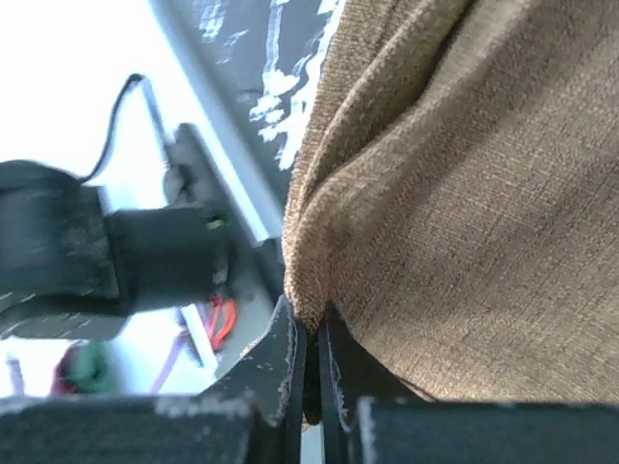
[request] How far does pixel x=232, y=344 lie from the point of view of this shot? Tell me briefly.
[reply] Its depth is about 32.2 cm.
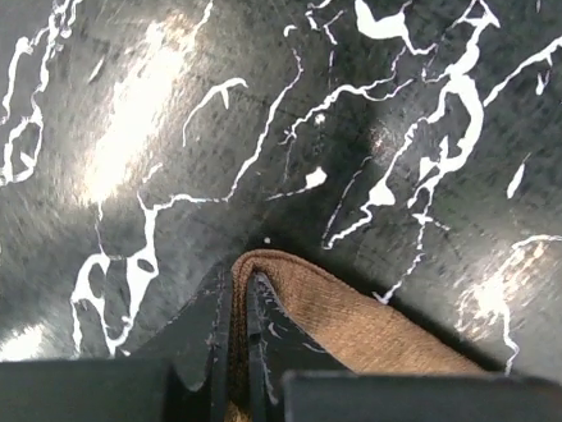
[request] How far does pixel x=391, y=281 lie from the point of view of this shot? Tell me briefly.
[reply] Its depth is about 16.6 cm.
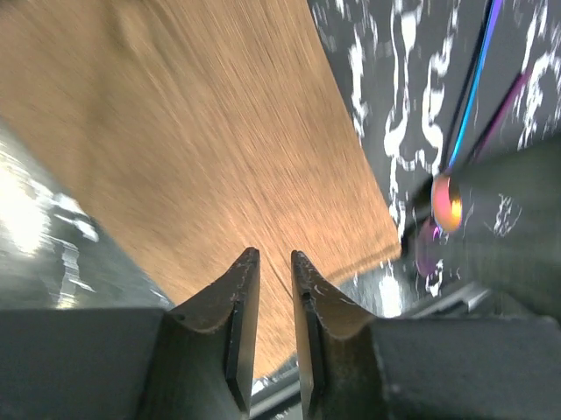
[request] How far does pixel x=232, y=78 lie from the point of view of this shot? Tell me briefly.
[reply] Its depth is about 19.1 cm.
